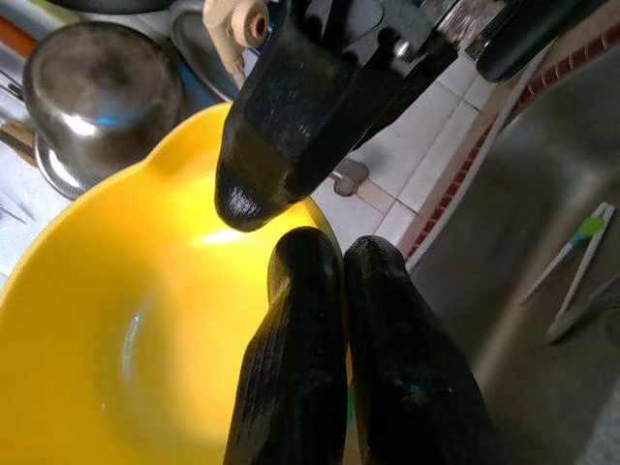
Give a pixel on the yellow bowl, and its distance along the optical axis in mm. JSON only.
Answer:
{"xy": [115, 339], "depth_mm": 153}

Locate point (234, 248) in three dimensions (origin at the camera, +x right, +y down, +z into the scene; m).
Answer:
(-0.032, 0.006, 0.159)

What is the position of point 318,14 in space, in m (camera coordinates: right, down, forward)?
(0.001, -0.040, 0.071)

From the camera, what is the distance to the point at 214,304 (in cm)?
15.7

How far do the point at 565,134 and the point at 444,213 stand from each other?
170mm

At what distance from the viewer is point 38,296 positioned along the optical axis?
0.445ft

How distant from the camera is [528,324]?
1.397 feet

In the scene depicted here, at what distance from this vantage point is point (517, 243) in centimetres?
46.9

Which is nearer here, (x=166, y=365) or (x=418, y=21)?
(x=418, y=21)

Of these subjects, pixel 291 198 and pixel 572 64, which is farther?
pixel 572 64

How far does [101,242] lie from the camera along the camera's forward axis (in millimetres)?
148

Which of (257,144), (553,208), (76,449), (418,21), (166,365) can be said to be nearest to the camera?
(418,21)

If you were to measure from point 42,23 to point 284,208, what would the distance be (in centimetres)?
51.7

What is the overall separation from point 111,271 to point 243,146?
91 mm

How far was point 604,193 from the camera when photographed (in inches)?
17.52

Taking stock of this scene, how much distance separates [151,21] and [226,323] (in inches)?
19.35

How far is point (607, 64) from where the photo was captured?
1.249 feet

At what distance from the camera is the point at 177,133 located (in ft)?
0.457
